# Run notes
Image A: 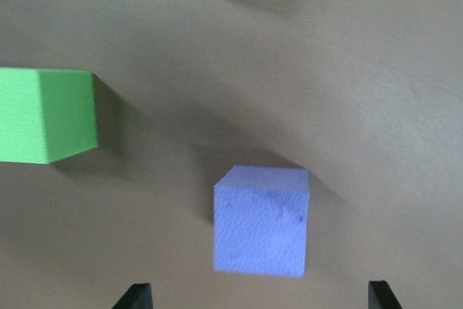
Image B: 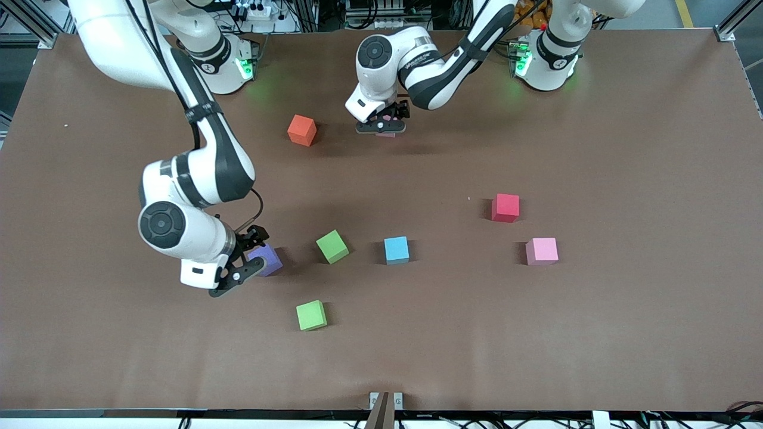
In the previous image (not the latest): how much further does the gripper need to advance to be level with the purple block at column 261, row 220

Approximately 2.5 inches

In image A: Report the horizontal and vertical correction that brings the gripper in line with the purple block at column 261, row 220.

0.1 inches left, then 0.4 inches up

